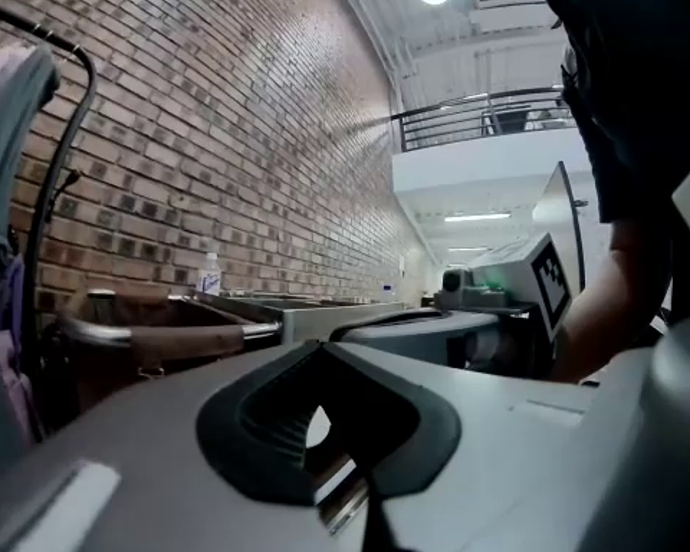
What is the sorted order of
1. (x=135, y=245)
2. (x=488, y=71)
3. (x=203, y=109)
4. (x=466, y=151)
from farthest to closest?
(x=488, y=71), (x=466, y=151), (x=203, y=109), (x=135, y=245)

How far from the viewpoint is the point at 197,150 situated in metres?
0.578

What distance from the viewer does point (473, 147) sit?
2397 mm

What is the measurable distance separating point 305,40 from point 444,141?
8.642ft

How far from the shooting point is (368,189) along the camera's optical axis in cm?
204.5

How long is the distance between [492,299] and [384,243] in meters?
2.441

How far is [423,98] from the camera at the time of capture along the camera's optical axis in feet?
11.152

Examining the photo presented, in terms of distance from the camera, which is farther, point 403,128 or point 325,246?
point 403,128

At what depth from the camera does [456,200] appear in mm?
3097

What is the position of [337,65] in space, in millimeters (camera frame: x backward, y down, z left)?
(-1458, -1947, 19)

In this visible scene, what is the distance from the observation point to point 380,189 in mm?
2362

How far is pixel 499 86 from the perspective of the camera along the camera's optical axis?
2.852 metres

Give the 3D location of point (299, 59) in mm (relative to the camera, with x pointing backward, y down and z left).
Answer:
(-1005, -1448, 270)

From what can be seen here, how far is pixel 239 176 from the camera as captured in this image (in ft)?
2.484

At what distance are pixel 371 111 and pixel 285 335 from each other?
9.265 feet

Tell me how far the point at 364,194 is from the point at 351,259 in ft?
2.233

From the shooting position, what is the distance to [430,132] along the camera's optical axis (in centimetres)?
290.9

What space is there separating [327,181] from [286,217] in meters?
0.505

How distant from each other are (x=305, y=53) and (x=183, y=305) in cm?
177.1

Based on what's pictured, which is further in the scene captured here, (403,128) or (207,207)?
(403,128)

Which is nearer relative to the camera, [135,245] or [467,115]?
[135,245]

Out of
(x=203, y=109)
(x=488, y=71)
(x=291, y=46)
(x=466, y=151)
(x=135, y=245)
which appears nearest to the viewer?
(x=135, y=245)

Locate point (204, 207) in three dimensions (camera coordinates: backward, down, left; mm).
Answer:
(-643, -230, 493)
